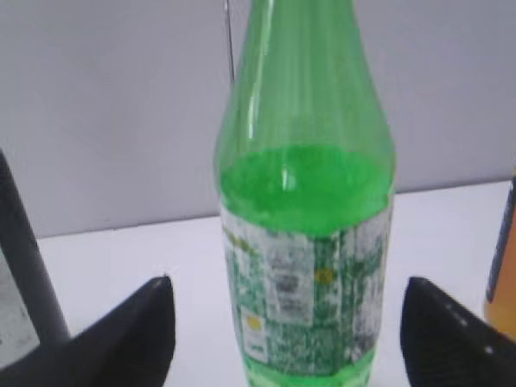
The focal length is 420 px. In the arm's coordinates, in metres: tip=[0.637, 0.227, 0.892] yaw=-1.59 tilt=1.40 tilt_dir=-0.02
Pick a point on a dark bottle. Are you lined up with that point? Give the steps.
Dark bottle: pixel (22, 250)
Spot straight below the gripper: (287, 309)
Error right in the image ≈ -0.132 m
Error up in the image ≈ 0.083 m
Image right, in the arm's axes = (cos(yaw), sin(yaw)) = (cos(-1.59), sin(-1.59)) = (-0.019, -1.000)
Image up, in the arm's axes = (-sin(yaw), cos(yaw)) = (1.000, -0.019)
Move = error right × image right + error up × image up = -0.132 × (-0.019, -1.000) + 0.083 × (1.000, -0.019) = (0.086, 0.130) m
Goal = tip + move = (0.637, 0.227) + (0.086, 0.130) = (0.723, 0.357) m
Length of the move = √(0.086² + 0.130²) = 0.156 m
Lined up (within 0.02 m)? 0.156 ≥ 0.02, so no
